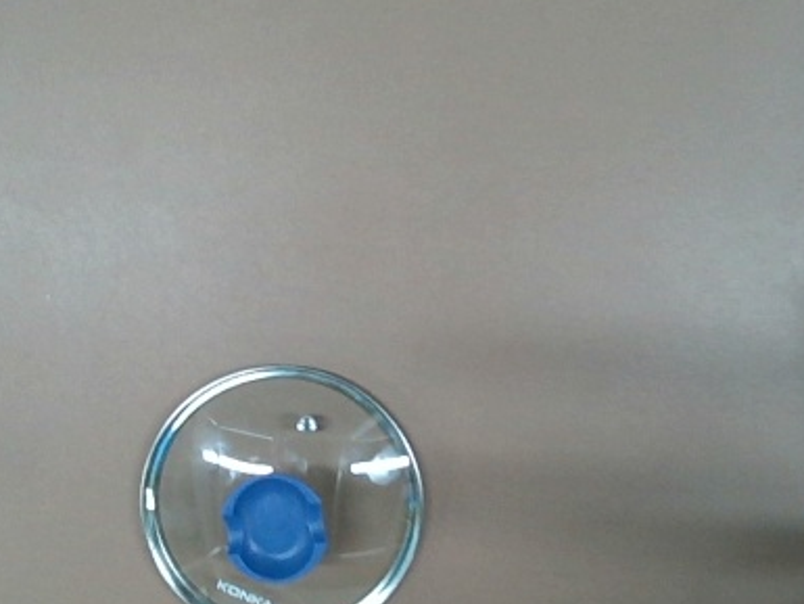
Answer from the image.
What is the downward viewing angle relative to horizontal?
Approx. 86°
